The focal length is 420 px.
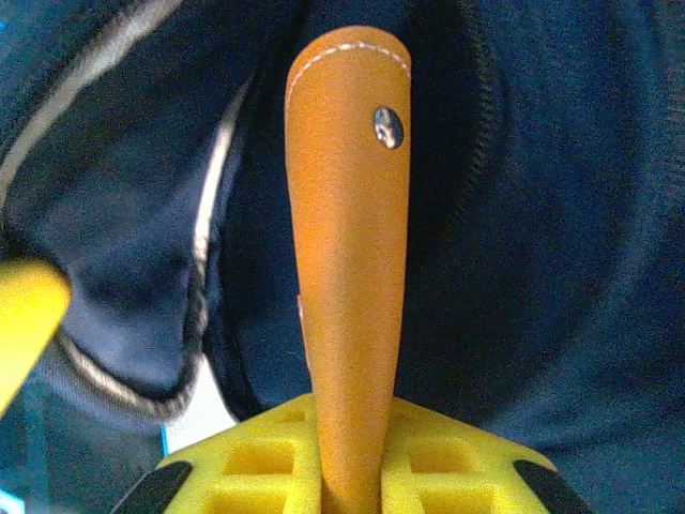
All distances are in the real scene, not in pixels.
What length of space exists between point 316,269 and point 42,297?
9.2 centimetres

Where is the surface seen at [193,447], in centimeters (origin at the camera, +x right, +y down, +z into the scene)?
(-2.5, 3.0, 6.8)

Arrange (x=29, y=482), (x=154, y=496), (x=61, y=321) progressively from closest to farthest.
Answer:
(x=154, y=496), (x=61, y=321), (x=29, y=482)

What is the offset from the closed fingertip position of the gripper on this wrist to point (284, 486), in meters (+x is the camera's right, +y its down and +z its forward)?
(-0.010, -0.003, -0.036)

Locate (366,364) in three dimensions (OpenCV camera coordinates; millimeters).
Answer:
(3, 14, 57)

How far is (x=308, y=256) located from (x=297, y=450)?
1.26 inches

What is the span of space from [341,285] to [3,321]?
0.313 ft

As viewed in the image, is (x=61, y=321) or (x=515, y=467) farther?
(x=61, y=321)

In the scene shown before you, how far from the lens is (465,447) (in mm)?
69

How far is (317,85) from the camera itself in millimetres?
61

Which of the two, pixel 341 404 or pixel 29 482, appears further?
pixel 29 482

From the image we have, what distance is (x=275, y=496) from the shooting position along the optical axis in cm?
5.7

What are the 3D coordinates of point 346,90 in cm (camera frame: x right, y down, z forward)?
(0.0, -2.4, 6.0)

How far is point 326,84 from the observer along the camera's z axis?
0.199ft

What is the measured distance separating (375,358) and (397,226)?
0.019 metres

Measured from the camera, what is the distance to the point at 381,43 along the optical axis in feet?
0.205

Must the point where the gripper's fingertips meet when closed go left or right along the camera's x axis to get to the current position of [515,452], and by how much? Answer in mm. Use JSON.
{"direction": "right", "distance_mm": 25}

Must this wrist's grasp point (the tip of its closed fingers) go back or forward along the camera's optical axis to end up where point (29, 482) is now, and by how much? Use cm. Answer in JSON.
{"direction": "forward", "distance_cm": 54.8}

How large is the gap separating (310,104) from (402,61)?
1.6 centimetres

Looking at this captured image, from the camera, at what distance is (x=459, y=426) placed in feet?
0.243

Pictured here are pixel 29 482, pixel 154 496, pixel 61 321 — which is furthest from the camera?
pixel 29 482

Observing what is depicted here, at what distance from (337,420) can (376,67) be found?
0.165ft

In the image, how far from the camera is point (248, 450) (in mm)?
70

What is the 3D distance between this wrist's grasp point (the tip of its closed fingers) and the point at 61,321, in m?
0.091

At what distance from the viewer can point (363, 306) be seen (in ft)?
0.188

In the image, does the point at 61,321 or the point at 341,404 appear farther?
the point at 61,321

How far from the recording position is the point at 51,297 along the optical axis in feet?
0.368
